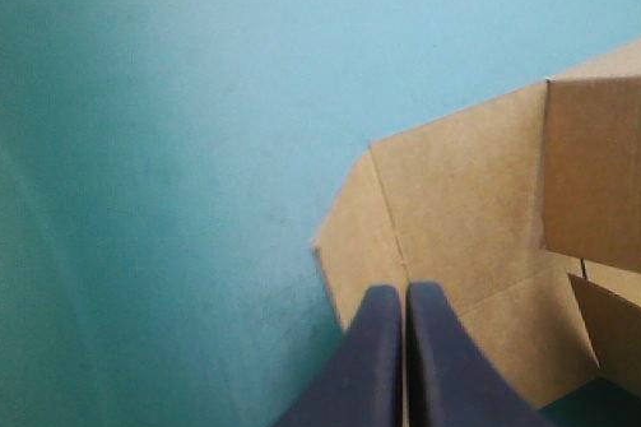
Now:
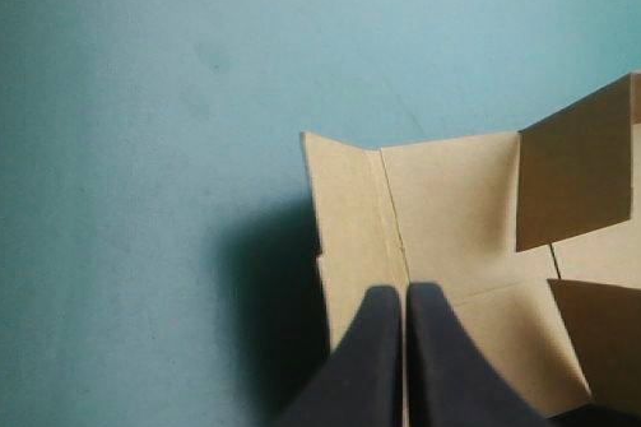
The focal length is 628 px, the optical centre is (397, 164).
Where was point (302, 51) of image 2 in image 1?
[248, 115]
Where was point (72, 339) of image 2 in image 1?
out of view
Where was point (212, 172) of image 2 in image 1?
[196, 268]
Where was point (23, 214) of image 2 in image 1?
[50, 371]
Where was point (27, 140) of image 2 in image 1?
[33, 306]
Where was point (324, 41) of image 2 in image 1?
[265, 95]
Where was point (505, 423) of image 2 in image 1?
on the gripper
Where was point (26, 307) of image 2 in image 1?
out of view
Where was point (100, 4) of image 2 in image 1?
[55, 157]
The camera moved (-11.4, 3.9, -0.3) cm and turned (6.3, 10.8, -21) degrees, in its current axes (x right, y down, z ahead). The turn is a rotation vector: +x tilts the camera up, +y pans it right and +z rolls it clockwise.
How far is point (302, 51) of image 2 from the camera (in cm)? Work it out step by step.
Match in image 1: (248, 115)
Lens distortion: small
With the camera's turn undone = (248, 115) rotated by (-6.3, -10.8, 21) degrees = (137, 107)
Shift in x = 137 - 302 = -165 px
Pixels from centre = 137 - 397 = -260 px
Depth = (focal length × move right - pixels from centre × move ahead) / shift = (628 × (-11.4) - (-260) × (-0.3)) / (-165) = (-7159.2 - 78) / (-165) = -7237.2 / (-165) = 43.9 cm
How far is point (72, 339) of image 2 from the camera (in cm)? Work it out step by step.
Match in image 1: out of view, so can't triangulate
Estimated depth ≈ 29.6 cm
